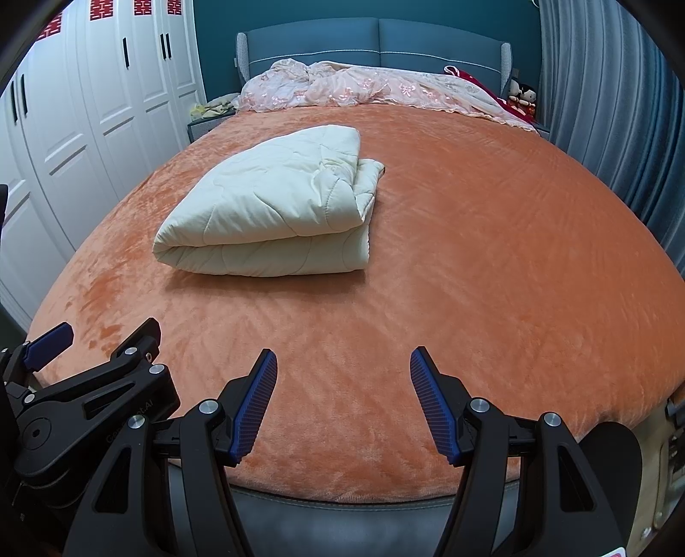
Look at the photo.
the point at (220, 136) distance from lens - 34 inches
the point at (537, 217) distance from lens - 16 inches
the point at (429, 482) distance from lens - 7 inches
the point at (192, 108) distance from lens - 59 inches
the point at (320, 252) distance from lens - 11 inches
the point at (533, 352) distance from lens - 9 inches
